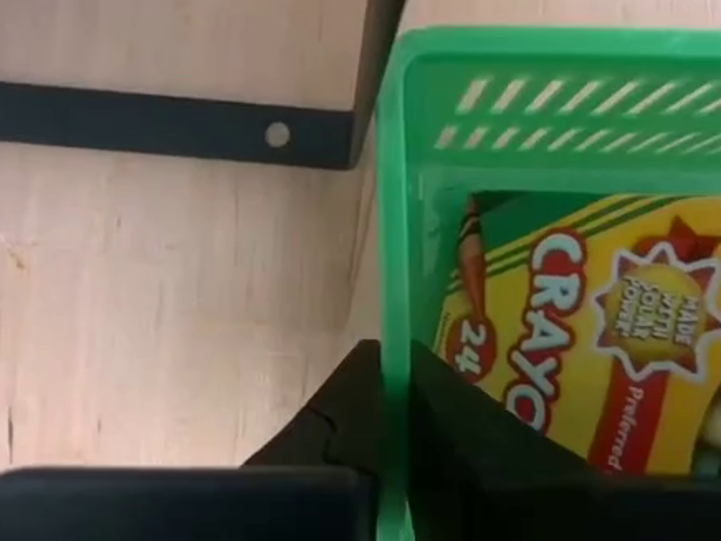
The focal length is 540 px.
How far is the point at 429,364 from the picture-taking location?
0.290 feet

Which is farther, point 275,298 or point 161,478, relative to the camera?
point 275,298

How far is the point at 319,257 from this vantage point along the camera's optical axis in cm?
13.3

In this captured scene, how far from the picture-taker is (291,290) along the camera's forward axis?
134 millimetres

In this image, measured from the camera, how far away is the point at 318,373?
0.136 metres

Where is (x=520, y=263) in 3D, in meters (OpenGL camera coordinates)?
(0.038, 0.002, -0.128)

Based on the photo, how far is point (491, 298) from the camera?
0.130m

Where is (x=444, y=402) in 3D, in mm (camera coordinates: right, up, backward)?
(11, -18, -75)

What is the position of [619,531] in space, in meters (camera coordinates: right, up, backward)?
(0.017, -0.017, -0.035)

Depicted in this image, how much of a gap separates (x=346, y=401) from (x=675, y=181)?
0.121 metres

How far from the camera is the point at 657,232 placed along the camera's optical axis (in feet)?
0.384

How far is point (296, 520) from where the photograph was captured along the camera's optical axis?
0.112 feet

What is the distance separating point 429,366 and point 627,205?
65mm

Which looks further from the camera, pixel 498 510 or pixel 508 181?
pixel 508 181

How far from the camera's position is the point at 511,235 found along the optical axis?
131 millimetres

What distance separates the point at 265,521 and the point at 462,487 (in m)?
0.033

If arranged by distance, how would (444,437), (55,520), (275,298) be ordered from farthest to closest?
(275,298), (444,437), (55,520)

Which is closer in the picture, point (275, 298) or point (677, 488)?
point (677, 488)

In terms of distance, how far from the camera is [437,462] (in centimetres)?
7.0

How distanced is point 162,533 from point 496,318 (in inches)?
4.11

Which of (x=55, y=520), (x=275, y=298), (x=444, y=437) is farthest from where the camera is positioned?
(x=275, y=298)

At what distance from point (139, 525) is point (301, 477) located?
11mm
